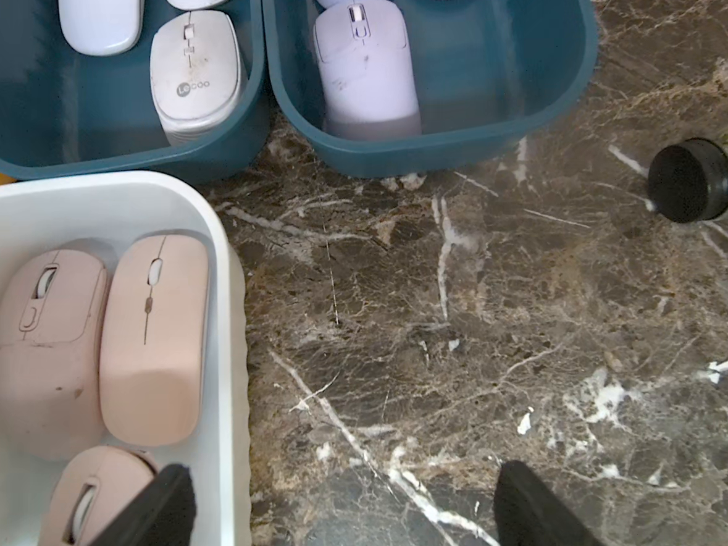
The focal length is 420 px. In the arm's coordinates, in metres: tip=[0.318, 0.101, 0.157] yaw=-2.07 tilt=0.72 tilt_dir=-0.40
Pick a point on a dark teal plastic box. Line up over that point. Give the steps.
Dark teal plastic box: at (504, 46)
Where the gripper would land: (367, 411)
Offset right in the picture ≈ 0.091 m
Offset up in the picture ≈ 0.215 m
Picture right, in the arm's axes = (cos(yaw), sin(yaw)) = (cos(-2.07), sin(-2.07)) = (-0.479, -0.878)
Picture up, in the arm's axes = (-sin(yaw), cos(yaw)) = (0.878, -0.479)
Move = offset right × picture right + offset up × picture up = 0.091 × (-0.479, -0.878) + 0.215 × (0.878, -0.479) = (0.145, -0.183) m
Goal = tip + move = (0.318, 0.101) + (0.145, -0.183) = (0.463, -0.082) m
Distance to move = √(0.145² + (-0.183)²) = 0.233 m
Lined up before moving (within 0.02 m)? 0.233 ≥ 0.02, so no
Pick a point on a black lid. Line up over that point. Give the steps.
Black lid: at (690, 177)
Where the gripper would land: (367, 411)
Offset right in the picture ≈ 0.174 m
Offset up in the picture ≈ 0.116 m
Picture right, in the arm's axes = (cos(yaw), sin(yaw)) = (cos(-2.07), sin(-2.07)) = (-0.479, -0.878)
Picture up, in the arm's axes = (-sin(yaw), cos(yaw)) = (0.878, -0.479)
Move = offset right × picture right + offset up × picture up = 0.174 × (-0.479, -0.878) + 0.116 × (0.878, -0.479) = (0.019, -0.208) m
Goal = tip + move = (0.318, 0.101) + (0.019, -0.208) = (0.337, -0.107) m
Distance to move = √(0.019² + (-0.208)²) = 0.209 m
Lined up before moving (within 0.02 m)? 0.209 ≥ 0.02, so no
